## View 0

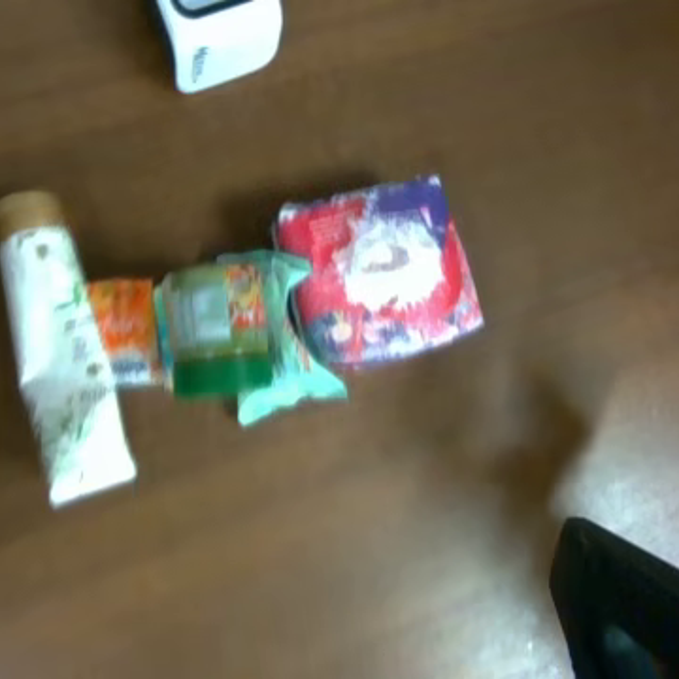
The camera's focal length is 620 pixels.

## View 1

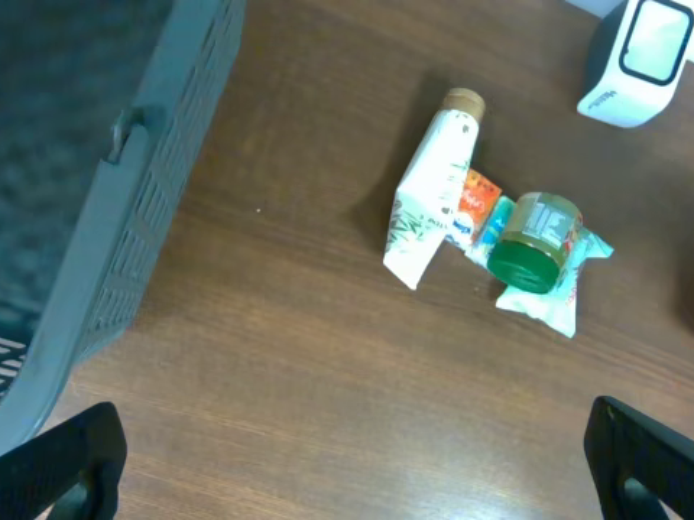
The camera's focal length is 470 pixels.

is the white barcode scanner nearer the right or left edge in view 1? Right
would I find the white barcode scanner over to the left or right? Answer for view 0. Left
